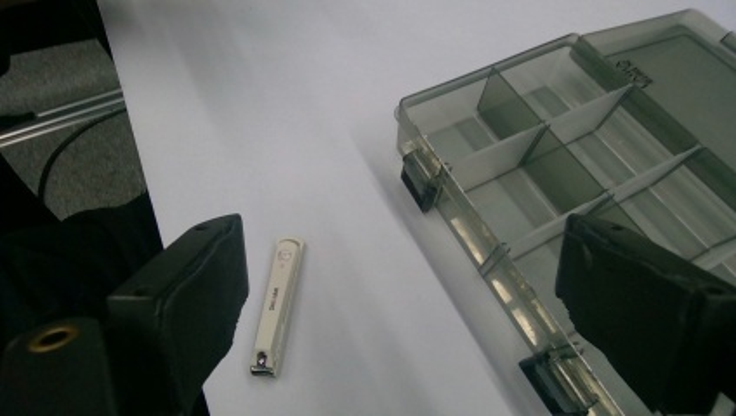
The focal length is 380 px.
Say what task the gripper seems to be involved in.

picking up a small item

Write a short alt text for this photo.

A gripper hovers over a white table holding a nail clipper and an open, empty organizer box.

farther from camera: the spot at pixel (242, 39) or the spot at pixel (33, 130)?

the spot at pixel (33, 130)

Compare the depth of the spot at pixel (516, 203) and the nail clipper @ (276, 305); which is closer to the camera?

the nail clipper @ (276, 305)

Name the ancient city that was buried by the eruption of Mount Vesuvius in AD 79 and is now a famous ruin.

Pompeii

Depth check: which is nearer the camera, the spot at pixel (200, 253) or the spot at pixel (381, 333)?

the spot at pixel (200, 253)

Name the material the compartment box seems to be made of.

translucent plastic

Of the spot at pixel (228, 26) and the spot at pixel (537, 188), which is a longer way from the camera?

the spot at pixel (228, 26)

